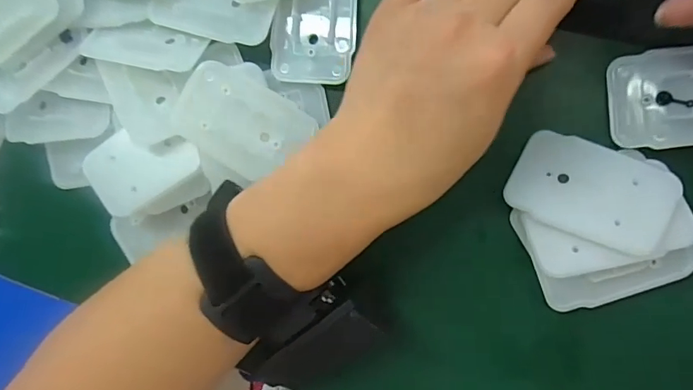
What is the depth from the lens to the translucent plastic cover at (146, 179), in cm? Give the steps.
Edge pixels: (83, 171), (202, 171)
Physical span across the view ~ 6.6 cm
Span in the image = 202 - 83 = 119 px
Focal length ~ 480 px
Distance from the camera = focal length * physical span / span in the image = 480 * 6.6 / 119 = 26.6 cm
